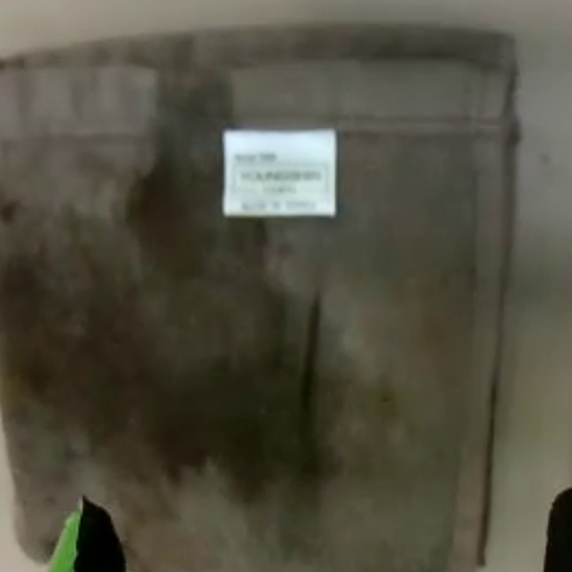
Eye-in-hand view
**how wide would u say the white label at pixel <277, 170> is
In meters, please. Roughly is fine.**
0.03 meters

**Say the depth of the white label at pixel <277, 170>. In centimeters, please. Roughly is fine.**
21 centimeters

